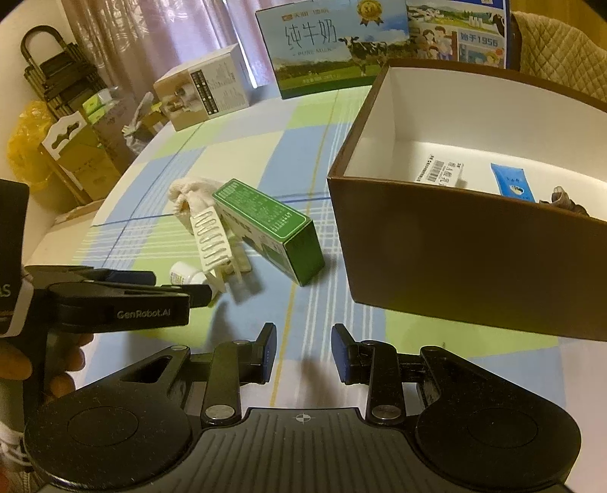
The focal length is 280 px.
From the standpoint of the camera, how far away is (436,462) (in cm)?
3.9

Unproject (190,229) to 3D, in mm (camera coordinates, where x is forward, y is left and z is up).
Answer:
(312, 131, 38)

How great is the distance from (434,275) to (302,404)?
12.0 cm

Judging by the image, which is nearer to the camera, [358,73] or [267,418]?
[267,418]

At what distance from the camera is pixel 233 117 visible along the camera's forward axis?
0.506 metres

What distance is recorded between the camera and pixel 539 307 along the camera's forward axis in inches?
5.31

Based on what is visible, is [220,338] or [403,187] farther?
[220,338]

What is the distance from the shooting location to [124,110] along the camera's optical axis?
989 millimetres

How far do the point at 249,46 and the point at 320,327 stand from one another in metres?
1.508

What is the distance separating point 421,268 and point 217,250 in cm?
15.5

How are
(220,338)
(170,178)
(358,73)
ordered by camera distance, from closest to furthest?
(220,338)
(170,178)
(358,73)

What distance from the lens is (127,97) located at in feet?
3.329

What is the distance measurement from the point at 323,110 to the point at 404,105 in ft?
0.604

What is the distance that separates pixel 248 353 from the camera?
97 millimetres

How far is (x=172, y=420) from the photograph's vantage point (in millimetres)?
51

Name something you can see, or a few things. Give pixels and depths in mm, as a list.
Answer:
- brown box (466,261): 133 mm

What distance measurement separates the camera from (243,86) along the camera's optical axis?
1.611ft

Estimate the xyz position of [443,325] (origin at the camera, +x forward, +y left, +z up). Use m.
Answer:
(0.186, -0.102, -0.046)
